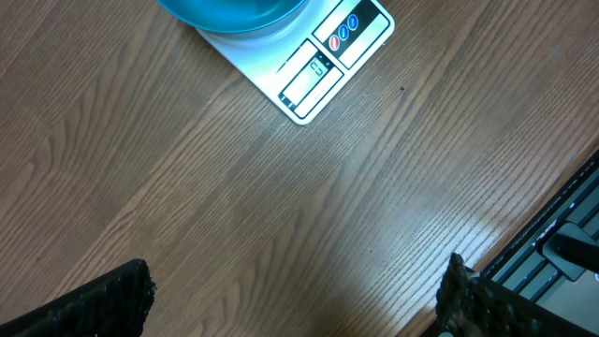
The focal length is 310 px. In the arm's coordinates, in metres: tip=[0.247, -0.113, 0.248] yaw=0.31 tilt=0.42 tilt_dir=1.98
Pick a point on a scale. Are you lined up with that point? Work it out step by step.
Scale: pixel (298, 61)
Going straight down, the gripper lands at: (310, 190)
Gap right in the image ≈ -0.014 m
Gap up in the image ≈ 0.141 m
Image right, in the arm's axes = (cos(yaw), sin(yaw)) = (cos(0.31), sin(0.31)) = (0.952, 0.305)
Image up, in the arm's axes = (-sin(yaw), cos(yaw)) = (-0.305, 0.952)
Move = gap right × image right + gap up × image up = -0.014 × (0.952, 0.305) + 0.141 × (-0.305, 0.952) = (-0.056, 0.130) m
Goal = tip + move = (0.247, -0.113) + (-0.056, 0.130) = (0.191, 0.017) m
Length of the move = √((-0.056)² + 0.130²) = 0.142 m
Lined up (within 0.02 m)? 0.142 ≥ 0.02, so no
